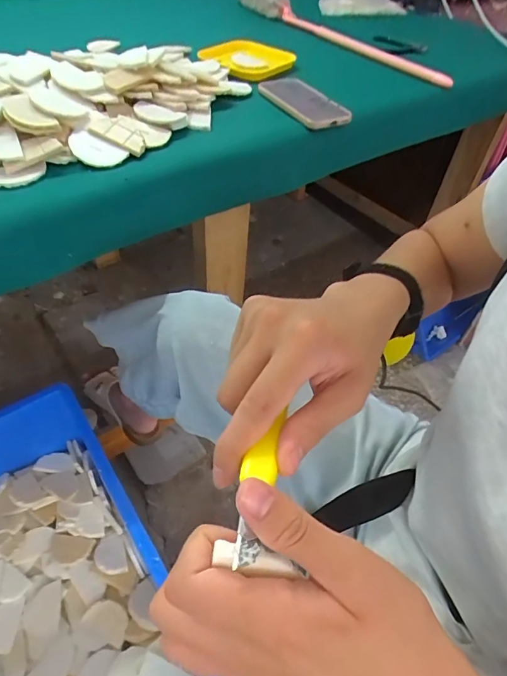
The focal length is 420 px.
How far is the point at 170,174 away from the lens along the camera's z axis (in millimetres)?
508

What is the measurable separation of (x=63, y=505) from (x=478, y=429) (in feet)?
2.042

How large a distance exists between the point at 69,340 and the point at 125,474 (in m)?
0.405

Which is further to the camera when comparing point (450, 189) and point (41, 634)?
point (450, 189)

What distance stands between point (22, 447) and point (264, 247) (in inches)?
40.60

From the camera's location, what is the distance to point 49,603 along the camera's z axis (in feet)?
1.972

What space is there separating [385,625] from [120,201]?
46.0cm

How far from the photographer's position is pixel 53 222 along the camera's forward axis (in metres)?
0.454

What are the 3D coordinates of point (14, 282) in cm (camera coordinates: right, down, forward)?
(-25.7, -6.0, 45.4)

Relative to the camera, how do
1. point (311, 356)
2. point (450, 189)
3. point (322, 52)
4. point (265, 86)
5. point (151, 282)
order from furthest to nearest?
1. point (151, 282)
2. point (450, 189)
3. point (322, 52)
4. point (265, 86)
5. point (311, 356)

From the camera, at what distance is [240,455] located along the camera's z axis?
0.633 ft

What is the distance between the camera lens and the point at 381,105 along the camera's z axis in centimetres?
69.8

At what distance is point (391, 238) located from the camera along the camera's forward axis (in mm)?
1428

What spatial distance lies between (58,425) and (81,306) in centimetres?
65.4

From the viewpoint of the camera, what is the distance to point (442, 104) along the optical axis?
2.399ft

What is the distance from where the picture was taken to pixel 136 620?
1.881 feet

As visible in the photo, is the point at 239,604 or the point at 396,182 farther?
the point at 396,182

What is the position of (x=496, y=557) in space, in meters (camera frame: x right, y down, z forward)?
(0.123, 0.111, 0.215)

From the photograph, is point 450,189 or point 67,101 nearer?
point 67,101

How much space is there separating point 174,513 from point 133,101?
2.634 ft

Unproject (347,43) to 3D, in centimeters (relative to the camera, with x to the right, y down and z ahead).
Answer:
(19.7, -61.7, 88.5)

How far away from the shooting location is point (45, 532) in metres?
0.658

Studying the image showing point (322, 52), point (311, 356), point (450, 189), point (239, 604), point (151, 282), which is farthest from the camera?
point (151, 282)
